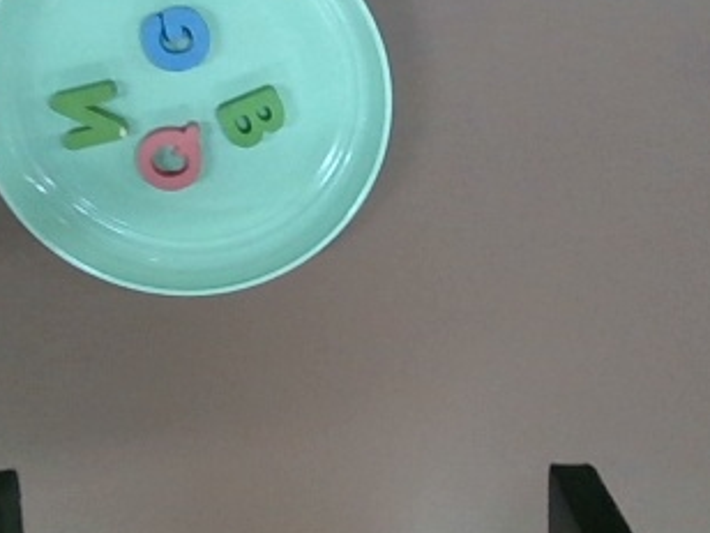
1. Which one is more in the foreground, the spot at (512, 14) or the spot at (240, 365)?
The spot at (512, 14).
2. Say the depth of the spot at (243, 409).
0.533 m.
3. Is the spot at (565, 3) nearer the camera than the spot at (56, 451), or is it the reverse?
The spot at (565, 3).
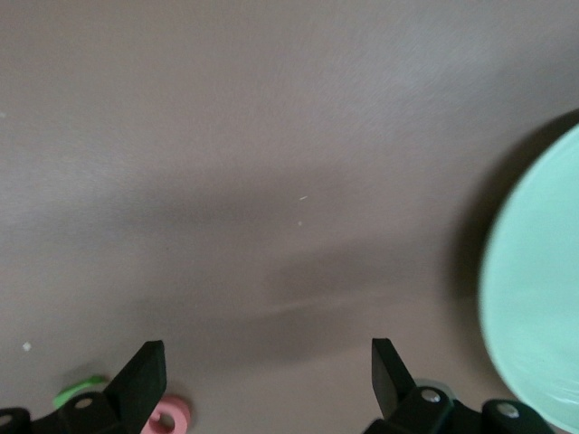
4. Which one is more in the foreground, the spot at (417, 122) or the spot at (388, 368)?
The spot at (388, 368).
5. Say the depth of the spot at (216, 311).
0.216 m.
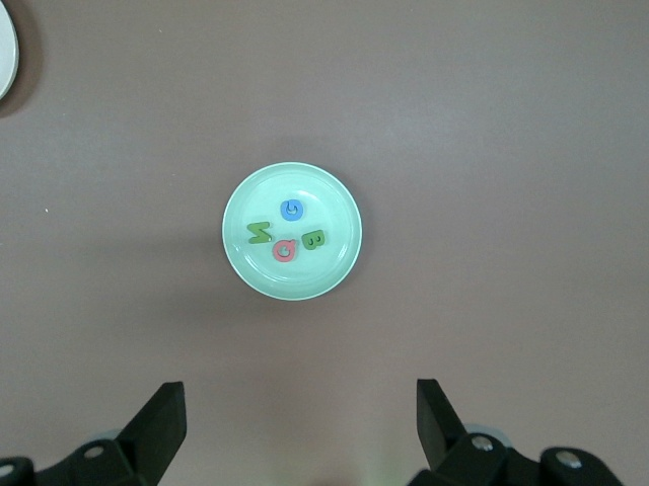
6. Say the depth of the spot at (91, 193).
0.579 m.
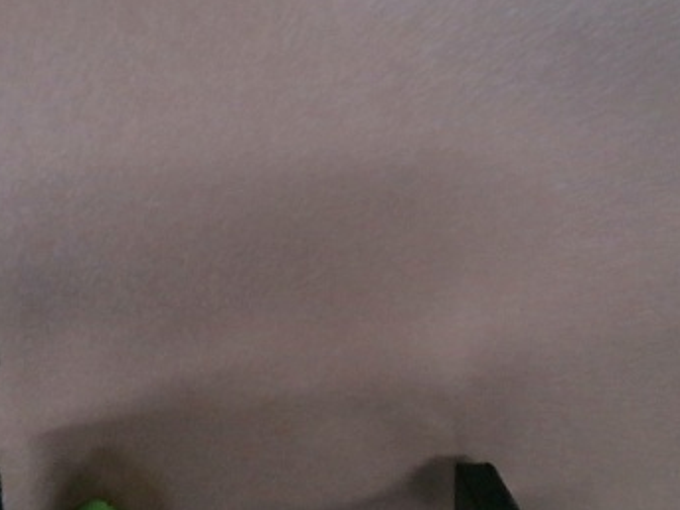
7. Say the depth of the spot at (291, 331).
0.151 m.
